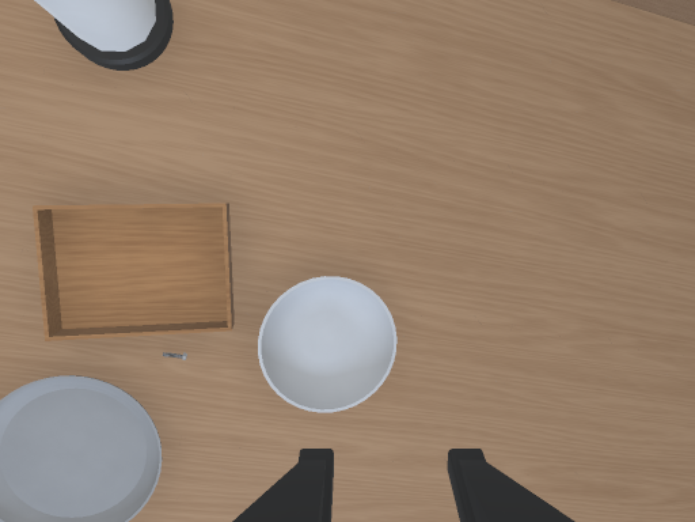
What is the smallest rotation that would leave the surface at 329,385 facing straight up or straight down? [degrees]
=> 38
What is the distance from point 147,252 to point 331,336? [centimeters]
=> 19
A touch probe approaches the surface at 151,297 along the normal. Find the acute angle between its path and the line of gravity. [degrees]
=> 0
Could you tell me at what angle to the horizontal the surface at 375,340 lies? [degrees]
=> 41
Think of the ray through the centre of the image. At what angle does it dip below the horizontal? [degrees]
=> 79
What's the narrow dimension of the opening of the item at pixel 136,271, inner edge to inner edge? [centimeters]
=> 11
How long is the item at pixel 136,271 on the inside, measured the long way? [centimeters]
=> 15
